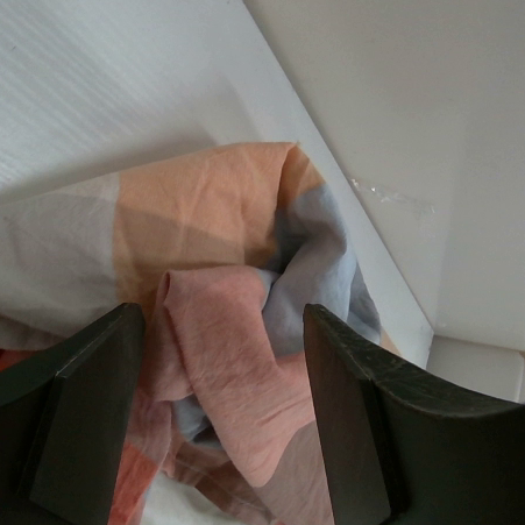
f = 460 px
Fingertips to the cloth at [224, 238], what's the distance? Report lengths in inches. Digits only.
2.2
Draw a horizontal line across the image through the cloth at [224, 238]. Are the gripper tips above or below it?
below
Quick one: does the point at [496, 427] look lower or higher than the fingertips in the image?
lower
